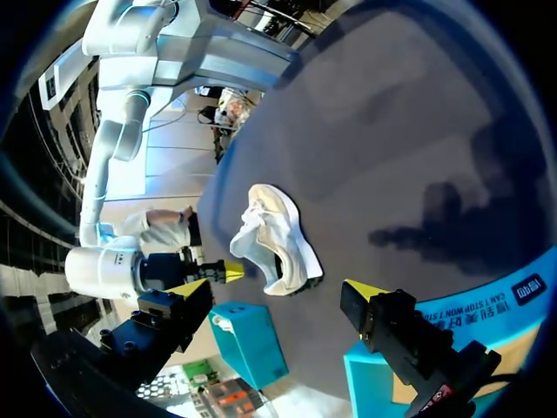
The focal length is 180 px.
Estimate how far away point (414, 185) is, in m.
0.221
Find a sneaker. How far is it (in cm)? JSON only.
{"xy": [271, 239], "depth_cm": 35.5}
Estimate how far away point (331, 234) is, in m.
0.358
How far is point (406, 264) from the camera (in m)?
0.234
